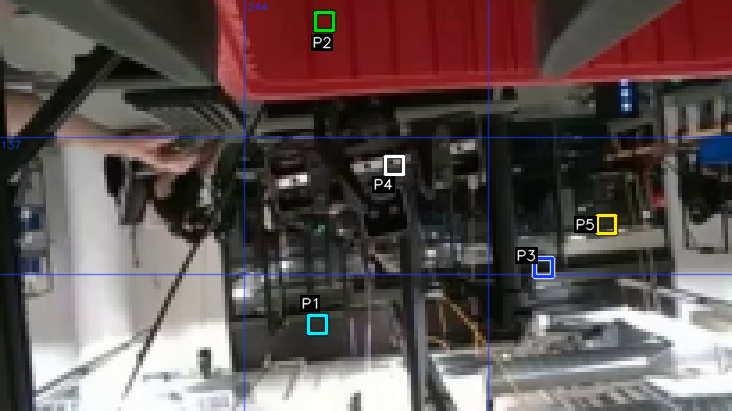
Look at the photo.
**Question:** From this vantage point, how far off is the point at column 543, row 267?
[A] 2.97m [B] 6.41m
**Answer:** B

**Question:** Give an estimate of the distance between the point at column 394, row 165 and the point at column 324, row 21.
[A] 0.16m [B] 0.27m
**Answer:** A

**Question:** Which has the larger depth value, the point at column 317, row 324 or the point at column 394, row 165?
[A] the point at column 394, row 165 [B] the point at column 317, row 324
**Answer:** B

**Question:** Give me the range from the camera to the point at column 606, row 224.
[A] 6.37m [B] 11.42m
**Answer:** A

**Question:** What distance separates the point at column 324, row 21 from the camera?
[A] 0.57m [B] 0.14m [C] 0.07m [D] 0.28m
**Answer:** A

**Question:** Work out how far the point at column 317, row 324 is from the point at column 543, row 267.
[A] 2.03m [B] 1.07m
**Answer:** A

